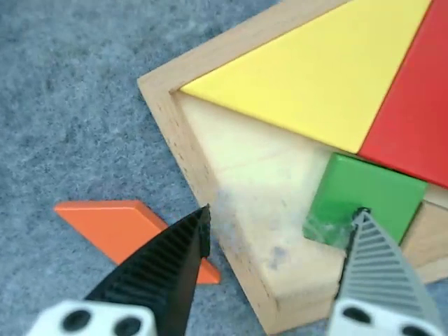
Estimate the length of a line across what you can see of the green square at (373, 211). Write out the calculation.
Real size ≈ 3.6 cm
Endpoints: (316, 193), (410, 224)
Apparent size = √((410 - 316)² + (224 - 193)²) = 99 px
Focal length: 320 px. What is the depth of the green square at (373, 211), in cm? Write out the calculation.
Distance = focal length × real size / apparent size = 320 × 3.6 / 99 = 11.6 cm
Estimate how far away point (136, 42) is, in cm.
12.0
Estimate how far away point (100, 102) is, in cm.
12.7
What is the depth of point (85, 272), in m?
0.148
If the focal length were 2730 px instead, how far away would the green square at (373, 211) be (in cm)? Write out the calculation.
Distance = focal length × real size / apparent size = 2730 × 3.6 / 99 = 99.3 cm
